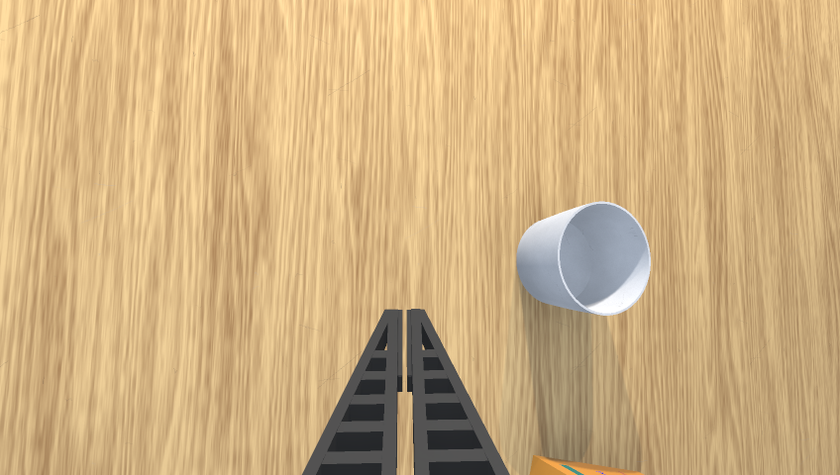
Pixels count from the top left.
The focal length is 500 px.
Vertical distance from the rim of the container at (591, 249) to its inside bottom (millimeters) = 51
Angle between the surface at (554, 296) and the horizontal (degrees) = 85
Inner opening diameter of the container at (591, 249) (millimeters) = 69
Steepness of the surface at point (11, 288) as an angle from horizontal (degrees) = 0
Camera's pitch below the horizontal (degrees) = 69
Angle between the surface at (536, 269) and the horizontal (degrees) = 85
